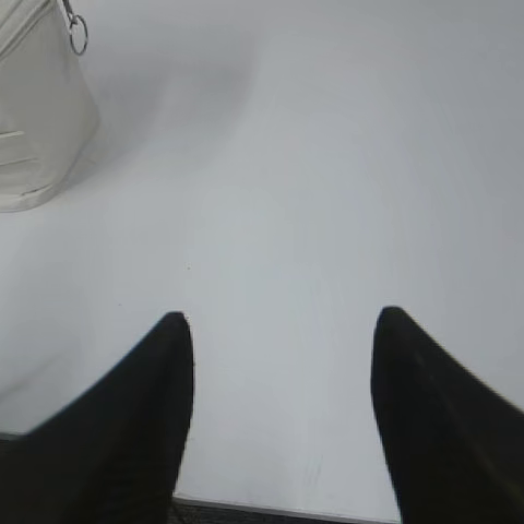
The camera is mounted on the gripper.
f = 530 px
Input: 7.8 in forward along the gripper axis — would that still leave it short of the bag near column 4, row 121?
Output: yes
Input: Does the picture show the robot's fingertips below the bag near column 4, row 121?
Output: Yes.
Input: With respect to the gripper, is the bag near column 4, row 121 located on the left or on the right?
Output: Hmm, left.
